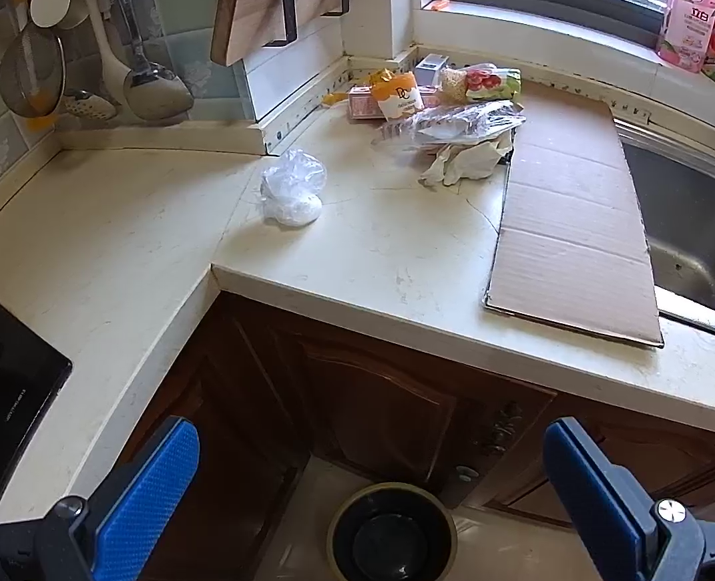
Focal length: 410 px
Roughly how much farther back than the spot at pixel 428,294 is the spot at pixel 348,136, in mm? 171 mm
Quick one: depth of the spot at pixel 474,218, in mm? 398 mm
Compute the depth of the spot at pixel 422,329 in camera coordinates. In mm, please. 324 mm
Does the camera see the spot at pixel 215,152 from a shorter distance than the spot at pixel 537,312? no
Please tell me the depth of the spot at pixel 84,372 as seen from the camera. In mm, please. 314 mm
